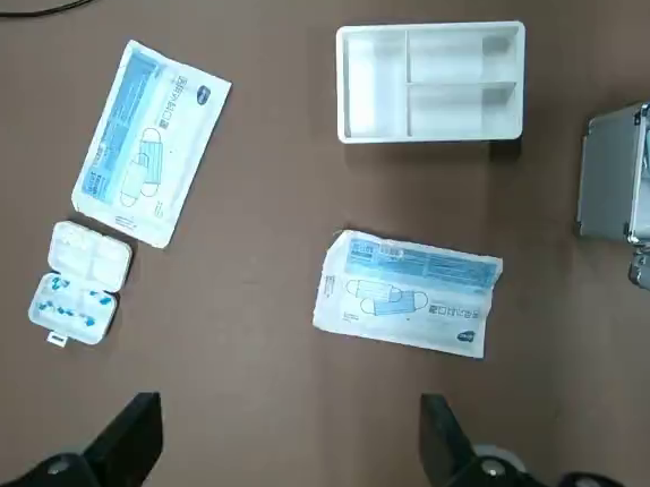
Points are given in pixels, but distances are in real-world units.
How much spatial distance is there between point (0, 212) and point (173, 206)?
0.254 m

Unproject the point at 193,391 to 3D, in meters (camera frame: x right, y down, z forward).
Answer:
(-0.195, 0.219, 0.637)

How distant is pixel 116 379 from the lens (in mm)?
636

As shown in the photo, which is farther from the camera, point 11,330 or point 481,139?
point 11,330

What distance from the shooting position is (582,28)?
588 millimetres

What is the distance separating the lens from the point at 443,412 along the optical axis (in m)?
0.123

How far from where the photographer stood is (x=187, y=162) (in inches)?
23.62

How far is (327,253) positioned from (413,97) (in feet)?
0.780

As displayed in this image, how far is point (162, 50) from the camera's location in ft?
1.948

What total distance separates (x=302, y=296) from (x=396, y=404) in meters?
0.212

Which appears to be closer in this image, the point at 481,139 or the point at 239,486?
the point at 481,139

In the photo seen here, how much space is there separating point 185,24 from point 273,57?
0.126 metres

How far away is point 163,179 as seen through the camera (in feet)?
1.970

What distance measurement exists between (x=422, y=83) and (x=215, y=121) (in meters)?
0.281

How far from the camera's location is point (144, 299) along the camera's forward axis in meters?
0.625

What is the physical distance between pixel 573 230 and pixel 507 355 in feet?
0.645

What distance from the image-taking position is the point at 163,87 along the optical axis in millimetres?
591

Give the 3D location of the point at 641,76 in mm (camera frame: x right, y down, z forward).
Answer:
(419, -221, 593)

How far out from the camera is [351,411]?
638 millimetres

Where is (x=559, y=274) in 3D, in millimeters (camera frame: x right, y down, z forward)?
(329, 44, 618)
